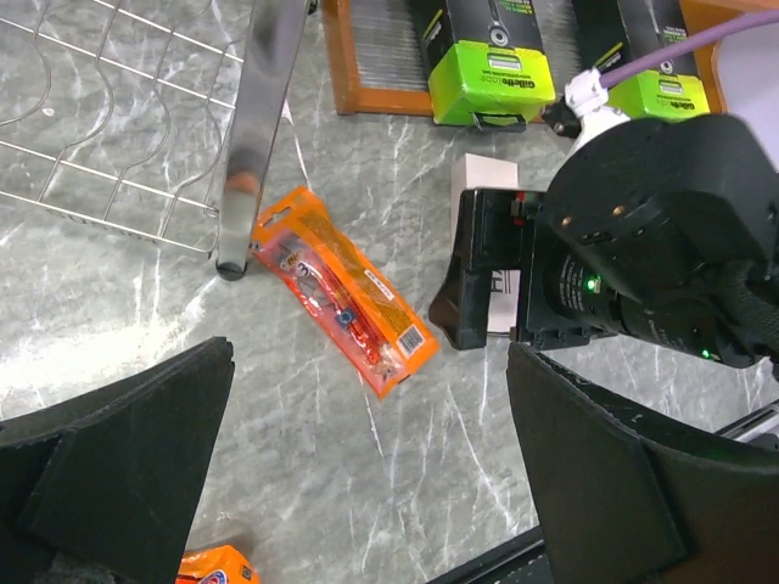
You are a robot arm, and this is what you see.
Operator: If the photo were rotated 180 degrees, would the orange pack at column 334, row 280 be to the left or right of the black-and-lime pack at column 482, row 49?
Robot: right
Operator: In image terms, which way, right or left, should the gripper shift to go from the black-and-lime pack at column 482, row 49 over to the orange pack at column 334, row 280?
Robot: left
